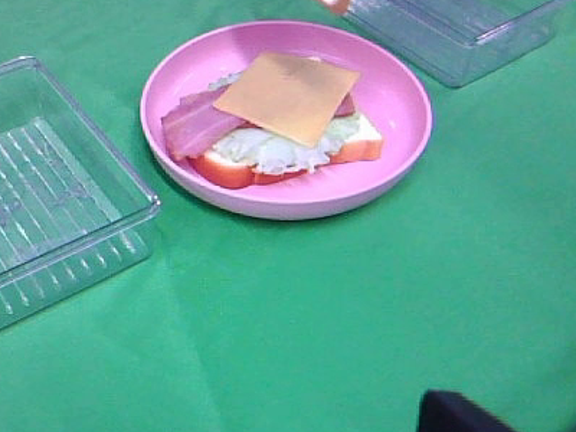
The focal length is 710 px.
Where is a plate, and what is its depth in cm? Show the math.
Location: (390, 95)
Edge pixels: (141, 120), (431, 120)
Span in pixels = 431 - 141 = 290 px
Physical span ≈ 20.7 cm
Depth = focal length * physical span / span in pixels = 710 * 20.7 / 290 = 50.7 cm
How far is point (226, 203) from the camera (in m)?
0.47
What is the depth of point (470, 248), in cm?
46.8
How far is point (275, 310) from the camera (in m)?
0.44
